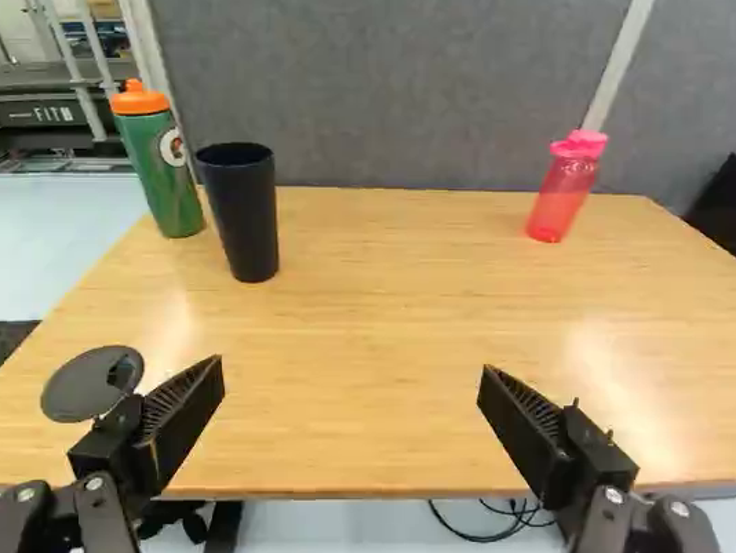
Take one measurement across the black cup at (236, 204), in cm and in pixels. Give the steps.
Real size ≈ 18.2 cm
Opposite edges: (233, 142), (240, 280)
Size in pixels = √((240 − 233)² + (280 − 142)²) = 138 px
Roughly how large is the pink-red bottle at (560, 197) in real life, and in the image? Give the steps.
Real size ≈ 17.8 cm
Opposite edges: (547, 241), (583, 130)
Size in pixels = √((583 − 547)² + (241 − 130)²) = 117 px
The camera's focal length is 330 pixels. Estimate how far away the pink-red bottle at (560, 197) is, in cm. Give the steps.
Depth = focal length × real size ÷ size in pixels = 330 × 17.8 ÷ 117 = 50.2 cm
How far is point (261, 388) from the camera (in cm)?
35.5
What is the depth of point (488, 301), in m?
0.460
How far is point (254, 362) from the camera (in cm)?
37.9
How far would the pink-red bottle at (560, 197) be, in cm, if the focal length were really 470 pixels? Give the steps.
Depth = focal length × real size ÷ size in pixels = 470 × 17.8 ÷ 117 = 71.5 cm
